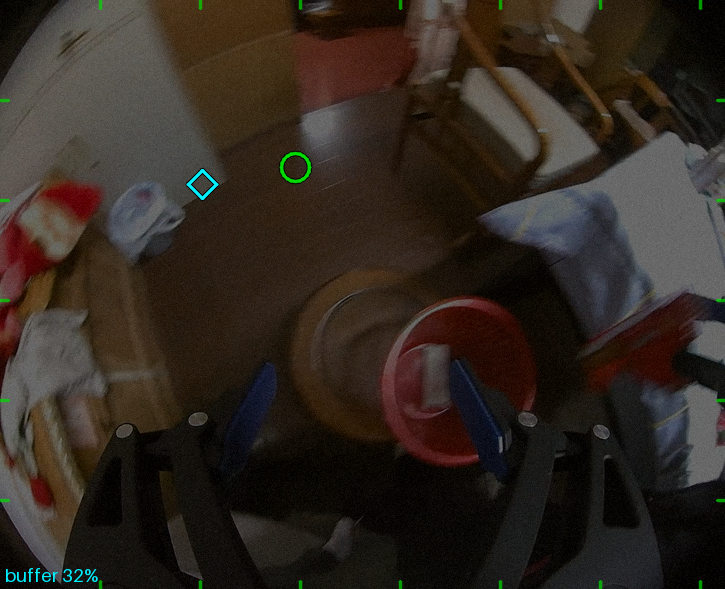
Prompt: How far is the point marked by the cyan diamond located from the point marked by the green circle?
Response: Approximately 408 mm

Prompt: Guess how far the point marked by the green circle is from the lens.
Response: Approximately 1089 mm

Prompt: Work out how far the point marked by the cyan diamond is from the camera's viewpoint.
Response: Approximately 968 mm

